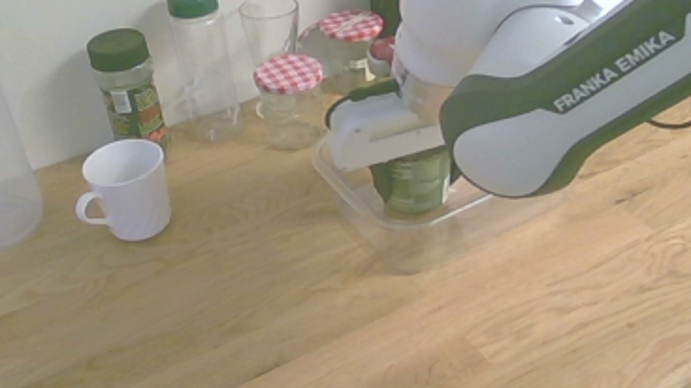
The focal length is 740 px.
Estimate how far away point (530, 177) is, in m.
0.479
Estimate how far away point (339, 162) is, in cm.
67.5
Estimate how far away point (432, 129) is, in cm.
67.9
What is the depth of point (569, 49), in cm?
42.1
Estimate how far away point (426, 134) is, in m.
0.684
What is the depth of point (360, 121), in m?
0.634
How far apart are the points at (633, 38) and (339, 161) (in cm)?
33.1
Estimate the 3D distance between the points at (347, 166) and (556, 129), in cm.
26.8
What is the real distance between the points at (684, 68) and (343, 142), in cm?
32.0
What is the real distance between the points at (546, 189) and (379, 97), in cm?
19.4
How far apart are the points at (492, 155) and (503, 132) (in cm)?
1.9
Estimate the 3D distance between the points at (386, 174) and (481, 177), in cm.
24.2
